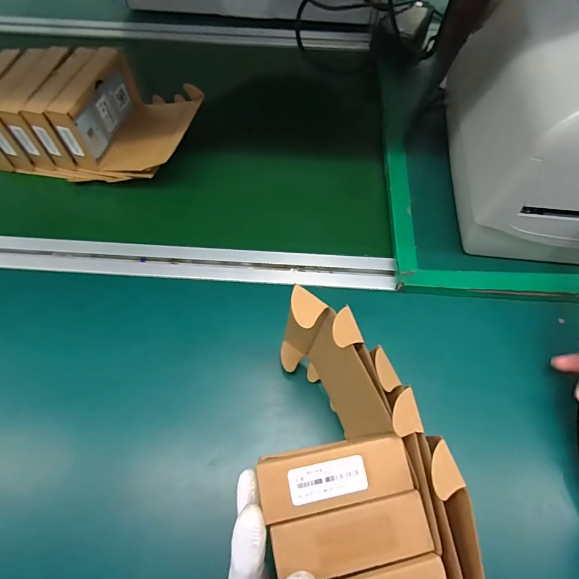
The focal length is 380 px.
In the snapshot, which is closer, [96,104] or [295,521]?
[295,521]

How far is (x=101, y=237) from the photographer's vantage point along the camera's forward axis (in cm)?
48.5

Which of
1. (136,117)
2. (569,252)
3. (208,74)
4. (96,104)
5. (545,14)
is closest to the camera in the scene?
(545,14)

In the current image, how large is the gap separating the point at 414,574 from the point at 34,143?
0.521m

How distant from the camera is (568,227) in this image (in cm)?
34.7

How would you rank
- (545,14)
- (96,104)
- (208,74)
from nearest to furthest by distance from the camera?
(545,14) < (96,104) < (208,74)

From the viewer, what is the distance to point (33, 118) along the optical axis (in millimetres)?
406

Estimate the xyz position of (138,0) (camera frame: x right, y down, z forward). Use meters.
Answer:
(-0.232, -0.442, 0.588)

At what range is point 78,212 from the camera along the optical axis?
483 millimetres

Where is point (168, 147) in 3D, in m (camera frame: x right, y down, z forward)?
(-0.142, -0.165, 0.448)

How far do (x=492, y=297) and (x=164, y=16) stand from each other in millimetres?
666

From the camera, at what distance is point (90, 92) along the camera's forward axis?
424 mm

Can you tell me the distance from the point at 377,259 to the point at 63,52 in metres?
0.447

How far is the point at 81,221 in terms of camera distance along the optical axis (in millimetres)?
481

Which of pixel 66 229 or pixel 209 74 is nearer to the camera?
pixel 66 229

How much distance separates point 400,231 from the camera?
0.420 metres

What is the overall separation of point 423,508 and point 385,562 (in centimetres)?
3.2

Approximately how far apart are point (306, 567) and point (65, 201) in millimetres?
481

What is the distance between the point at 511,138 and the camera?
31.5 cm

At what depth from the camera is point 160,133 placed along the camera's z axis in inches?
18.51

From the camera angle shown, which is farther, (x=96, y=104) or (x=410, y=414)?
(x=96, y=104)

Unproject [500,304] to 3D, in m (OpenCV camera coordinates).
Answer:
(0.205, 0.015, 0.373)

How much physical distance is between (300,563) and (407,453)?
76 millimetres
